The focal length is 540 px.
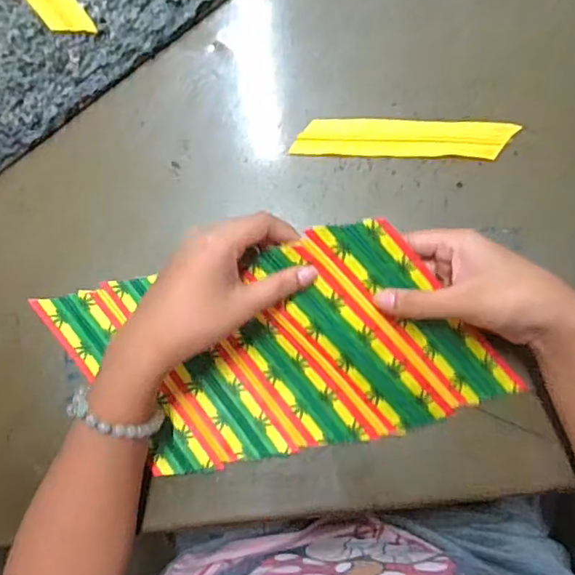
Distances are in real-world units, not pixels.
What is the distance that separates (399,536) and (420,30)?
44.1 centimetres

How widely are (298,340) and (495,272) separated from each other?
0.141 metres

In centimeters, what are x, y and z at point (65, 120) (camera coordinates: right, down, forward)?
(-18.8, -13.9, 46.5)

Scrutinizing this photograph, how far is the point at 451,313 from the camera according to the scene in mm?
356

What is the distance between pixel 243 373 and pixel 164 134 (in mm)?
213

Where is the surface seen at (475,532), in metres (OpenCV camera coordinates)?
(0.174, 0.227, 0.483)

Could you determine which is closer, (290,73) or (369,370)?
(369,370)

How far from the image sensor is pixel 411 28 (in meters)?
0.491

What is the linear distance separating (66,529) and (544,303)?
1.093ft

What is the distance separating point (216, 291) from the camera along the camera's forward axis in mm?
336

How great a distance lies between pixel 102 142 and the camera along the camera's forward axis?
46.4cm

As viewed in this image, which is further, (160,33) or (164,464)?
(160,33)

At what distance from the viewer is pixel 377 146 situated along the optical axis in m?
0.455

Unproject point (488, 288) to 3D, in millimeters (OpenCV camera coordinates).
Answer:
(126, 2, 345)

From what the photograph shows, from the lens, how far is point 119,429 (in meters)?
0.329

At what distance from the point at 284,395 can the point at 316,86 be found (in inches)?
10.13

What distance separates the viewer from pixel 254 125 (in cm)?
45.7

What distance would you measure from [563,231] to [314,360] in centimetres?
22.5

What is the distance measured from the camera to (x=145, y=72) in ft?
1.566

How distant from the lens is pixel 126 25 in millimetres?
470

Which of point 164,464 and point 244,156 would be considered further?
point 244,156
